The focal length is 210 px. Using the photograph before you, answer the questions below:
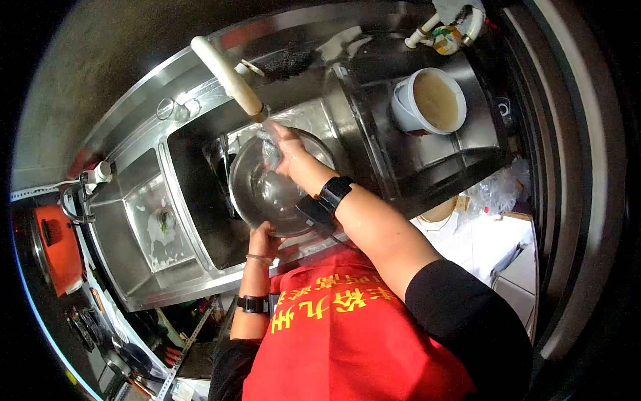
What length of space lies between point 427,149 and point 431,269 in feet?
2.346

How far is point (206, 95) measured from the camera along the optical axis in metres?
0.434

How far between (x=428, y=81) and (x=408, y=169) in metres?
0.376

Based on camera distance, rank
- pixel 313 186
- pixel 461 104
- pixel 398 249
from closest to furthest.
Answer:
pixel 398 249 < pixel 313 186 < pixel 461 104

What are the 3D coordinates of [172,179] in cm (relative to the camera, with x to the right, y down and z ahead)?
(-41.1, -5.4, 46.3)

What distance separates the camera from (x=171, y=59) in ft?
0.917

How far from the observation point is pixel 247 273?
15.44 inches

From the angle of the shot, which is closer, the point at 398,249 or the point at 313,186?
the point at 398,249

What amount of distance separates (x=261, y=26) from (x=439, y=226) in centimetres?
121.0

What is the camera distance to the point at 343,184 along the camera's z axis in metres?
0.325

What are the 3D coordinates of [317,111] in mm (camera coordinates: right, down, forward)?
(-13, -332, 725)

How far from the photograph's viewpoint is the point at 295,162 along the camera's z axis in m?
0.349

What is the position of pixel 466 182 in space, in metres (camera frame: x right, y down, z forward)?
(0.481, -0.057, 0.554)

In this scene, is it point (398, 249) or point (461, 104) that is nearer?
point (398, 249)

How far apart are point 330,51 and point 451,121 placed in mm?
482

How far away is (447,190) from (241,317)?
659mm

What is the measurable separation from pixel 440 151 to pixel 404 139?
0.620ft

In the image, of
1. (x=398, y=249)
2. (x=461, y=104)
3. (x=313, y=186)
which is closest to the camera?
(x=398, y=249)

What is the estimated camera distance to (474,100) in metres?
0.698

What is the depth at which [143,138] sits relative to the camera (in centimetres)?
43.9

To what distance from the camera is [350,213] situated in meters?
0.308

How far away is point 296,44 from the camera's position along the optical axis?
41.1cm
